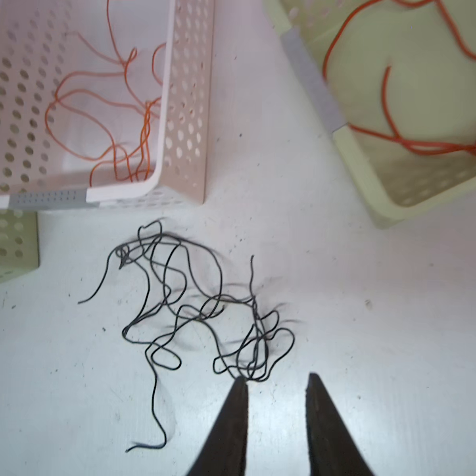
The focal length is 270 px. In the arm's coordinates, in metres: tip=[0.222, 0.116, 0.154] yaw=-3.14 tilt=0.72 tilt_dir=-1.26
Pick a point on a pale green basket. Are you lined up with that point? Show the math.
Pale green basket: at (421, 63)
Going straight down, the gripper lands at: (312, 336)
Error right in the picture ~ 0.107 m
Error up in the picture ~ 0.222 m
Picture right, in the arm's axes = (cos(yaw), sin(yaw)) = (cos(-3.14), sin(-3.14)) = (-1.000, -0.002)
Picture up, in the arm's axes = (-sin(yaw), cos(yaw)) = (0.002, -1.000)
Move = error right * picture right + error up * picture up = 0.107 * (-1.000, -0.002) + 0.222 * (0.002, -1.000) = (-0.107, -0.222) m
Target = tip + move = (0.222, 0.116) + (-0.107, -0.222) = (0.115, -0.106) m
Distance to move = sqrt((-0.107)**2 + (-0.222)**2) = 0.246 m
Lined up (within 0.02 m)? 0.246 >= 0.02, so no
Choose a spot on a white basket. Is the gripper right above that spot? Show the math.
White basket: at (22, 172)
Going straight down, the gripper lands at: (312, 336)
Error right in the picture ~ -0.294 m
Error up in the picture ~ 0.154 m
Picture right, in the arm's axes = (cos(yaw), sin(yaw)) = (cos(-3.14), sin(-3.14)) = (-1.000, -0.002)
Picture up, in the arm's axes = (-sin(yaw), cos(yaw)) = (0.002, -1.000)
Move = error right * picture right + error up * picture up = -0.294 * (-1.000, -0.002) + 0.154 * (0.002, -1.000) = (0.294, -0.153) m
Target = tip + move = (0.222, 0.116) + (0.294, -0.153) = (0.516, -0.037) m
Distance to move = sqrt(0.294**2 + (-0.153)**2) = 0.331 m
Lined up (within 0.02 m)? 0.331 >= 0.02, so no
